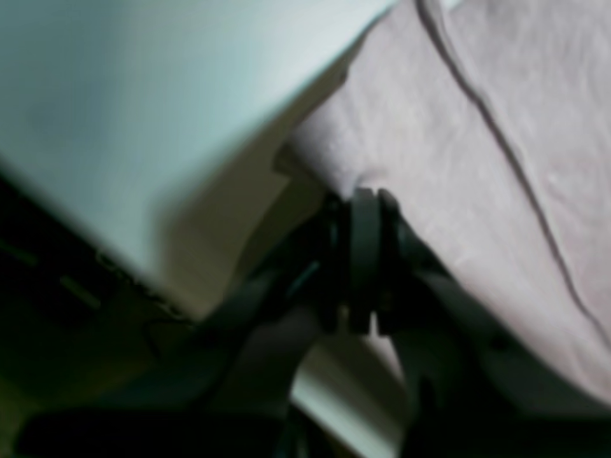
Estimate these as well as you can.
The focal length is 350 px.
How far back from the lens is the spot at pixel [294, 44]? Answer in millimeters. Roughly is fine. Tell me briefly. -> It's about 149 millimetres away.
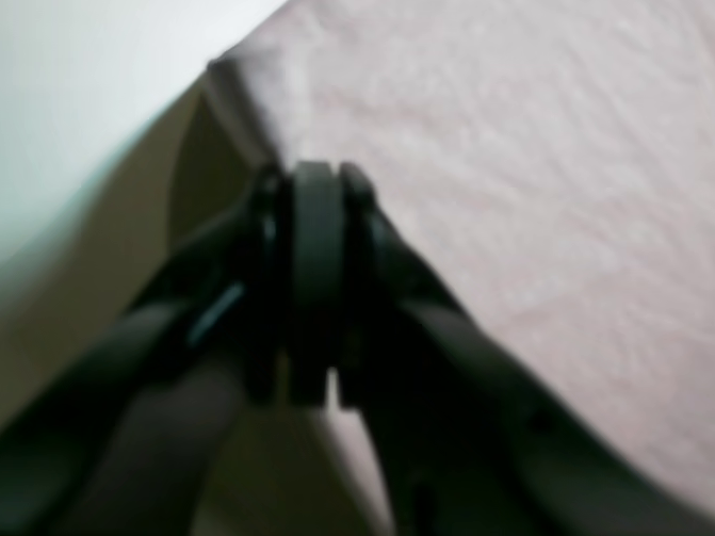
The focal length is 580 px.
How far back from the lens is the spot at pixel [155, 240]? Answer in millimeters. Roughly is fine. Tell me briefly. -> It's about 172 millimetres away.
